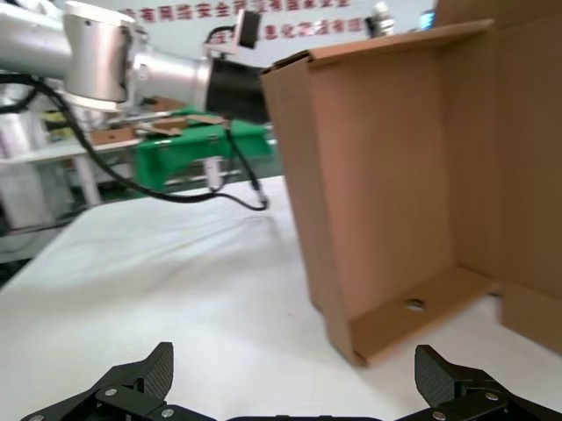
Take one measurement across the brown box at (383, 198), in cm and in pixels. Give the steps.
Physical size ≈ 18.2 cm
Edges: (294, 214), (497, 179)
Size in the image = √((497 - 294)² + (214 - 179)²) = 206 px
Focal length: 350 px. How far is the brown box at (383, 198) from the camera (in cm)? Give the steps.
Distance from the camera = focal length × physical size / size in the image = 350 × 18.2 / 206 = 30.9 cm
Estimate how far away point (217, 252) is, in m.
0.509
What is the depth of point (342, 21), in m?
4.469
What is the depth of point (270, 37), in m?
4.471
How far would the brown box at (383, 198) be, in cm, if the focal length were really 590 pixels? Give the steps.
Distance from the camera = focal length × physical size / size in the image = 590 × 18.2 / 206 = 52.1 cm
